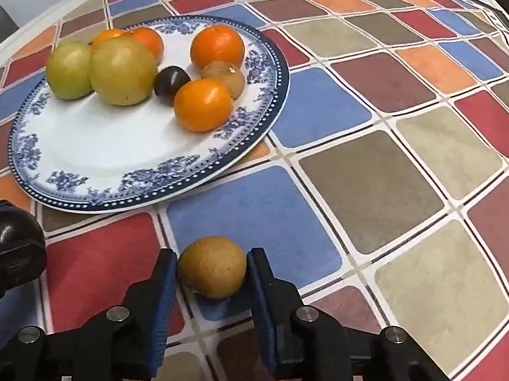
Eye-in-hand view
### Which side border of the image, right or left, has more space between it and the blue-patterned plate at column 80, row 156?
right

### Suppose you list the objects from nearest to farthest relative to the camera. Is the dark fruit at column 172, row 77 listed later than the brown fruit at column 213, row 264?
yes

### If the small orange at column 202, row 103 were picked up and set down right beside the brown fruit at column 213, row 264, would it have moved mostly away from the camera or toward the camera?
toward the camera

